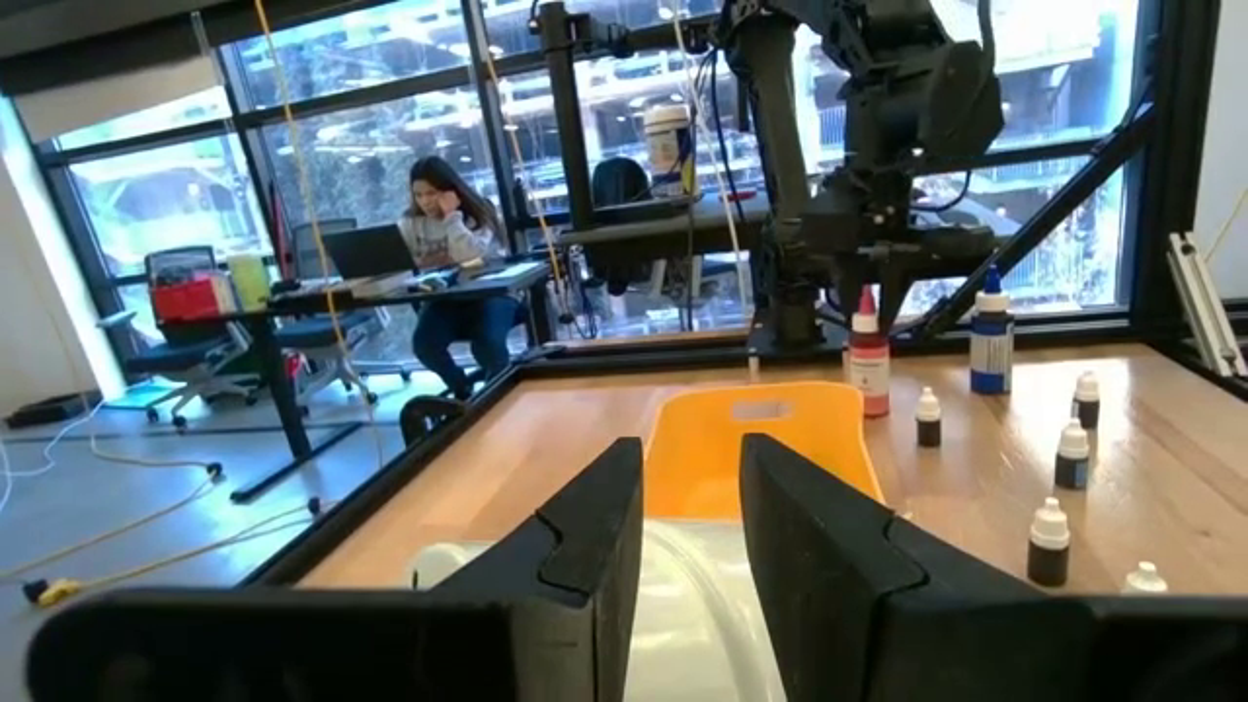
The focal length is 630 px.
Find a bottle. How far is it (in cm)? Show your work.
Pixel: (995, 320)
Endpoints: (992, 266), (992, 392)
Apparent size = 392 - 266 = 126 px
Actual size ≈ 13.2 cm
Depth = focal length · actual size / apparent size = 630 · 13.2 / 126 = 66.0 cm
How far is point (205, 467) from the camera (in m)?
2.907
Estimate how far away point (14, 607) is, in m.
2.081
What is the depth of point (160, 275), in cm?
276.6
